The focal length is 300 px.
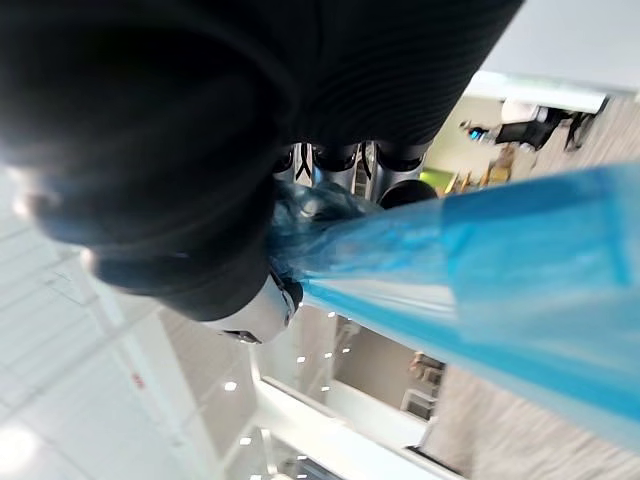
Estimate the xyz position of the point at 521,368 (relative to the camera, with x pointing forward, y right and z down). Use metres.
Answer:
(0.070, 0.049, 0.027)

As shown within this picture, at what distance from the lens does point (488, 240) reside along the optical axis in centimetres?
7.6

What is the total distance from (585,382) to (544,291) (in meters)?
0.022

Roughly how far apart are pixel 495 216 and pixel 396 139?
3.3 cm

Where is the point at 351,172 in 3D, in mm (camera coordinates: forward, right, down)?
(121, 16, -32)

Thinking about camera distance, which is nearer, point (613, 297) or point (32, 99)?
point (32, 99)

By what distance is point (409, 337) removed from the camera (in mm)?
85

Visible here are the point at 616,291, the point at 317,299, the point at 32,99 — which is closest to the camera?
the point at 32,99

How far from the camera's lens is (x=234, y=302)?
9.0cm

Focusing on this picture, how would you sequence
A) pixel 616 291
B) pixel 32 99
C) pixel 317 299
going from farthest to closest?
pixel 317 299
pixel 616 291
pixel 32 99

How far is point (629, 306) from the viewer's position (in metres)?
0.061

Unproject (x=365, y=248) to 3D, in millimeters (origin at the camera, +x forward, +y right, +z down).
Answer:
(88, 16, -1)

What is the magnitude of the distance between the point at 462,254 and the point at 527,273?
0.014 meters

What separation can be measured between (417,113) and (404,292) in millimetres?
46

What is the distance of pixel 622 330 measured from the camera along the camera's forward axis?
0.061m

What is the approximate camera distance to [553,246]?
0.063 meters

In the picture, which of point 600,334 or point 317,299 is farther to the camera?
point 317,299

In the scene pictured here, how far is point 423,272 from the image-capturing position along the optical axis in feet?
0.266

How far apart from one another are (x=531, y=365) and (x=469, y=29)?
0.070m

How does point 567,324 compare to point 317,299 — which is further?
point 317,299

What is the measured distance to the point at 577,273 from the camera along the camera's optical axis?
6.1cm

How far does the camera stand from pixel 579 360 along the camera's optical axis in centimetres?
6.5
